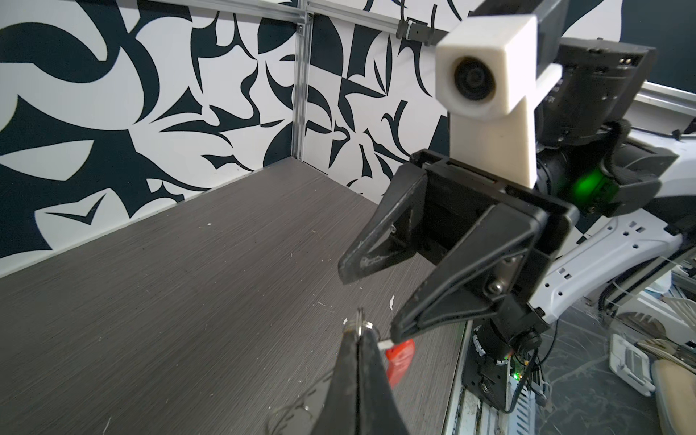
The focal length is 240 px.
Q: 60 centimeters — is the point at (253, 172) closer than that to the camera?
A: nope
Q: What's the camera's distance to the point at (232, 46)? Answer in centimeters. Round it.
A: Depth: 61 centimeters.
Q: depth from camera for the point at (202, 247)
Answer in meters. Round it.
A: That's 0.53 meters.
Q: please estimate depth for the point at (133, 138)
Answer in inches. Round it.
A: The depth is 20 inches.
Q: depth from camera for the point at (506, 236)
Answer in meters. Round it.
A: It's about 0.11 meters away.
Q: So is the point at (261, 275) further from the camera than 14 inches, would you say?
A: yep
